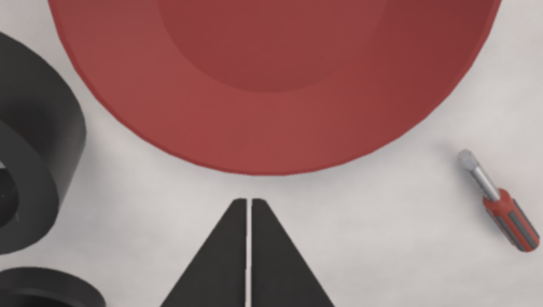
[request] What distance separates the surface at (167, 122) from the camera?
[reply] 0.218 meters
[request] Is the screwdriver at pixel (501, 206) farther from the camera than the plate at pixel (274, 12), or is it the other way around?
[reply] the screwdriver
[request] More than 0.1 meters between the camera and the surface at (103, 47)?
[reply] yes
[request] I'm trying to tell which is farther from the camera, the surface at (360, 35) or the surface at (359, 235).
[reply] the surface at (359, 235)
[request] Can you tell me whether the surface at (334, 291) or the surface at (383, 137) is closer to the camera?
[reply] the surface at (383, 137)
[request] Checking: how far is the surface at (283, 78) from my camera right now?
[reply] 0.221 meters
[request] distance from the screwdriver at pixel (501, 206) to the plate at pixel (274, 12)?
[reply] 0.175 meters
